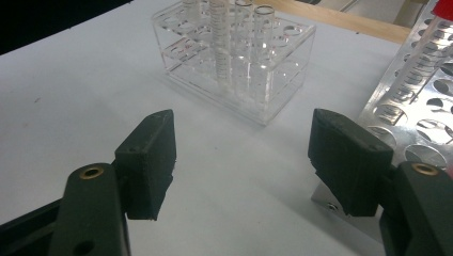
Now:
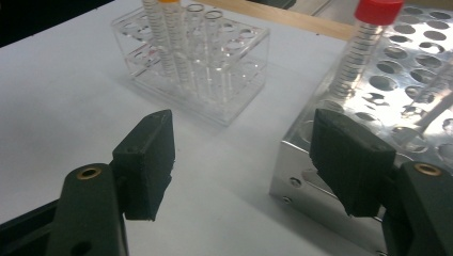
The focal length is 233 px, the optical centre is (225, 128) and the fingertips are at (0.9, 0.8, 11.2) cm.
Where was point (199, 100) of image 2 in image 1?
[235, 98]
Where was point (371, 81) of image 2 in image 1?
[435, 85]
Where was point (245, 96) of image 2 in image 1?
[284, 96]
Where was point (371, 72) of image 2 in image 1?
[436, 75]
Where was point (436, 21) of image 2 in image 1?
out of view
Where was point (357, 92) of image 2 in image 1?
[421, 96]
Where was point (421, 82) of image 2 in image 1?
out of view
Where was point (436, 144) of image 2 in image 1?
out of view
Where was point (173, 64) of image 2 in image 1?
[210, 60]
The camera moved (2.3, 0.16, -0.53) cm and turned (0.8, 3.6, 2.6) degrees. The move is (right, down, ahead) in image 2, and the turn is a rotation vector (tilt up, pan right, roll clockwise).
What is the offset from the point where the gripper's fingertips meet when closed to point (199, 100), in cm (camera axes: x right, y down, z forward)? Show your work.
In image 1: (235, 98)
Lens distortion: small
Corrected for the turn = (235, 98) rotated by (-0.8, -3.6, -2.6) degrees = (219, 101)
Disparity in x = 219 − 199 = 20 px
Pixels from centre = 219 − 225 = -6 px
Depth = (focal length × move right − pixels from centre × move ahead) ÷ disparity = (233 × 2.3 − (-6) × (-0.53)) ÷ 20 = (535.9 − 3.18) ÷ 20 = 532.72 ÷ 20 = 26.6 cm
Right of the camera = (x − centre x) × depth ÷ focal length = (199 − 225) × 26.6 ÷ 233 = -3.0 cm
Down from the camera = (y − centre y) × depth ÷ focal length = (100 − 128) × 26.6 ÷ 233 = -3.2 cm
From the fingertips = (right, down, depth) − fingertips = (-3.0, -3.2, 26.6) − (0.9, 0.8, 11.2) = (-3.9, -4.0, 15.4) cm
Between the fingers? no
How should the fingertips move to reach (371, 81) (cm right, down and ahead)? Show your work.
In image 1: (435, 85)
Lens distortion: small
Corrected for the turn = (435, 85) rotated by (-0.8, -3.6, -2.6) degrees = (407, 82)
Disparity in x = 407 − 371 = 36 px
Pixels from centre = 407 − 225 = 182 px
Depth = (focal length × move right − pixels from centre × move ahead) ÷ disparity = (233 × 2.3 − 182 × (-0.53)) ÷ 36 = (535.9 − (-96.46)) ÷ 36 = 632.36 ÷ 36 = 17.6 cm
Right of the camera = (x − centre x) × depth ÷ focal length = (371 − 225) × 17.6 ÷ 233 = 11.0 cm
Down from the camera = (y − centre y) × depth ÷ focal length = (81 − 128) × 17.6 ÷ 233 = -3.6 cm
From the fingertips = (right, down, depth) − fingertips = (11.0, -3.6, 17.6) − (0.9, 0.8, 11.2) = (10.1, -4.4, 6.4) cm
Between the fingers? no
